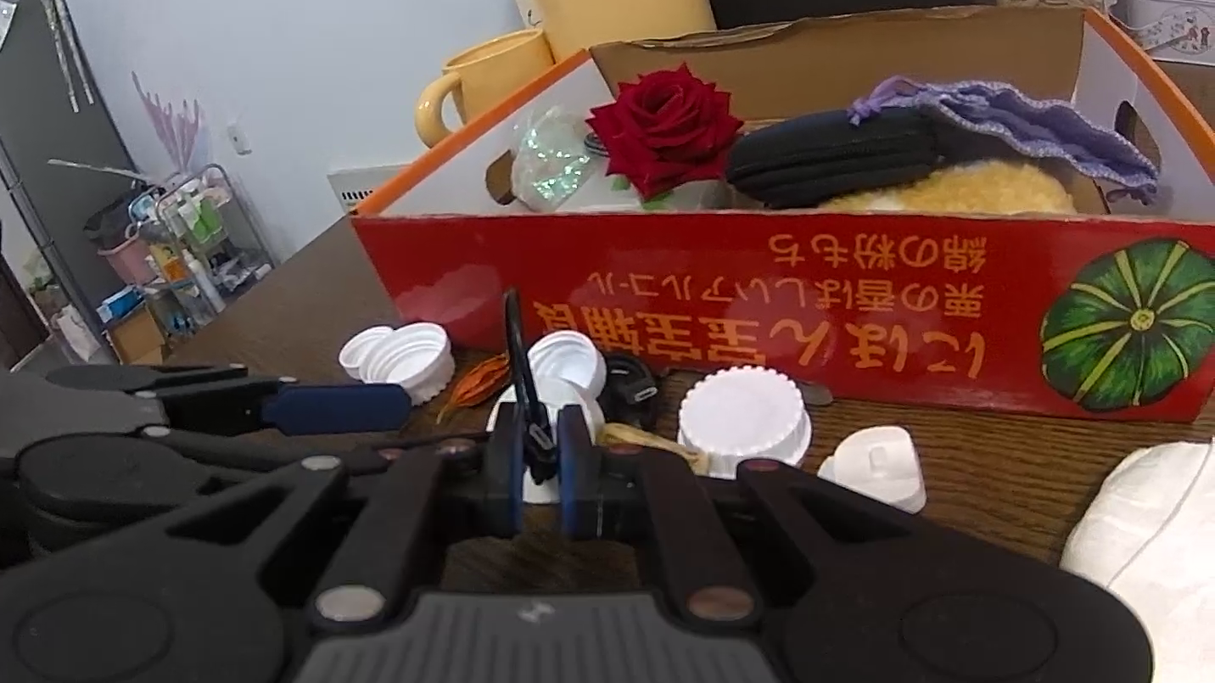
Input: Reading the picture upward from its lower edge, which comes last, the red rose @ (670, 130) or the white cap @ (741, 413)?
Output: the red rose
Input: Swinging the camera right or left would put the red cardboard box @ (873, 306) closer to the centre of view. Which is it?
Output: right
